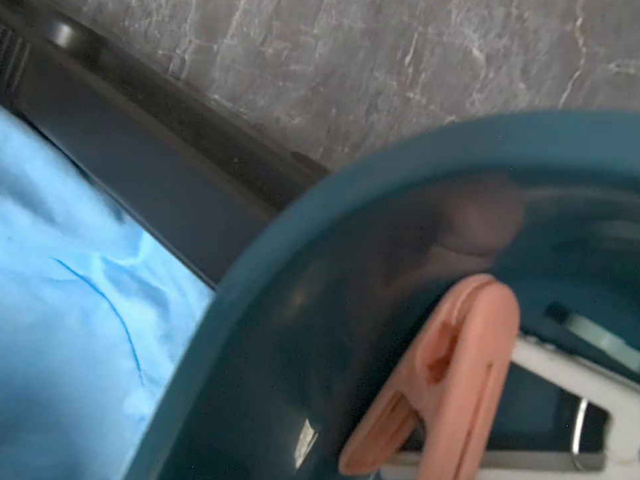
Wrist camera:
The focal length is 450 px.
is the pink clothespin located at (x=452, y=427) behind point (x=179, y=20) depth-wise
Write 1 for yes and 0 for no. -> 0
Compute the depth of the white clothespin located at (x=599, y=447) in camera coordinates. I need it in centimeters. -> 8 cm.
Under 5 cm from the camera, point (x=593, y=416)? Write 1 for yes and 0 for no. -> 0
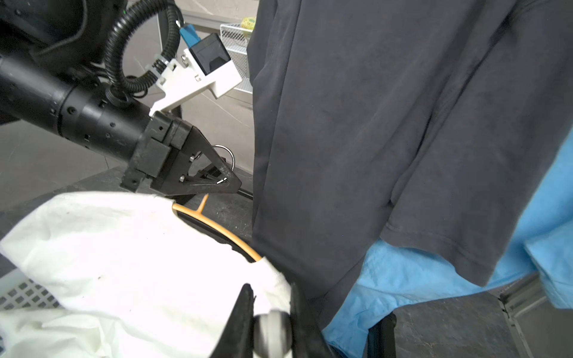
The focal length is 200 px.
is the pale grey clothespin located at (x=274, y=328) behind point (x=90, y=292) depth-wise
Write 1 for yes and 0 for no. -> 0
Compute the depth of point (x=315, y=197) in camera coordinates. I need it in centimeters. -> 34 cm.
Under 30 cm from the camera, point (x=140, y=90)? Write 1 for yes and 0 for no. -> 1
